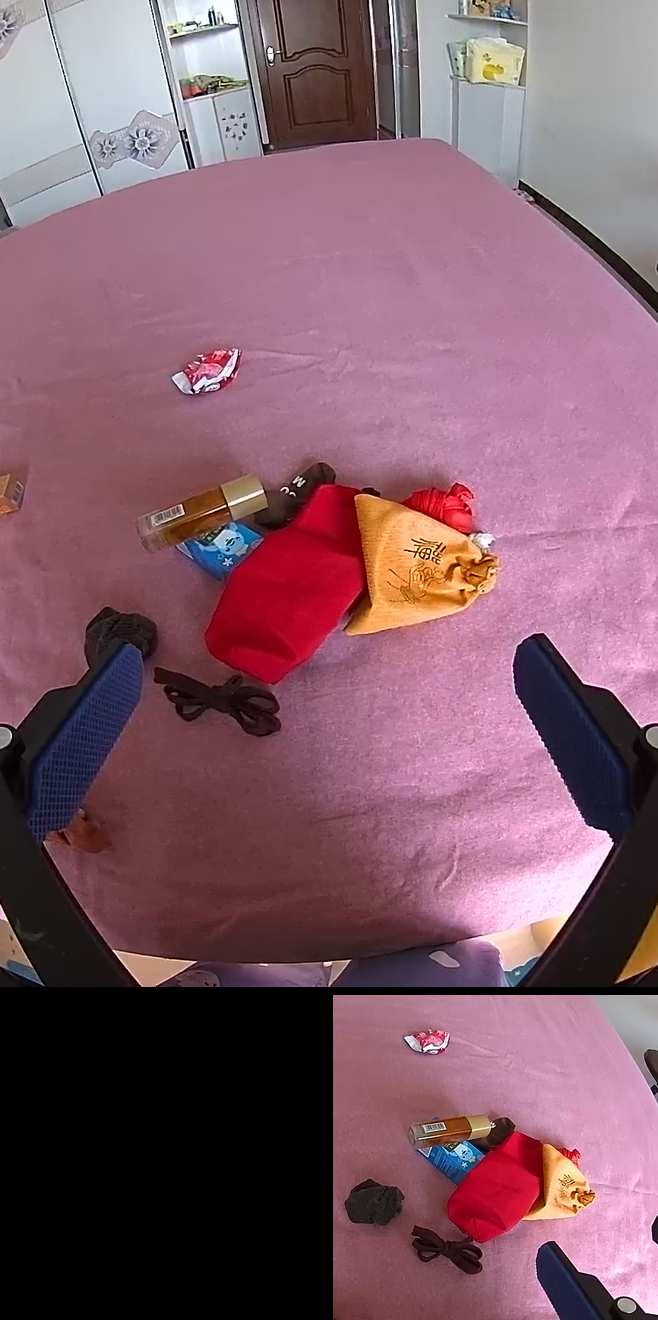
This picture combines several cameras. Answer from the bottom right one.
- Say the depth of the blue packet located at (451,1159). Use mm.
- 398 mm.
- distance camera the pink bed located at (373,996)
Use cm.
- 59.2 cm.
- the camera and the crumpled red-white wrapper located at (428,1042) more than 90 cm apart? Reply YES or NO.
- NO.
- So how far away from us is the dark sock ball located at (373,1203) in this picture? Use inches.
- 12.8 in.
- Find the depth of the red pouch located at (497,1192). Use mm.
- 387 mm.
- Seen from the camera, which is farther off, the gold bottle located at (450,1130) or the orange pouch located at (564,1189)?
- The orange pouch.
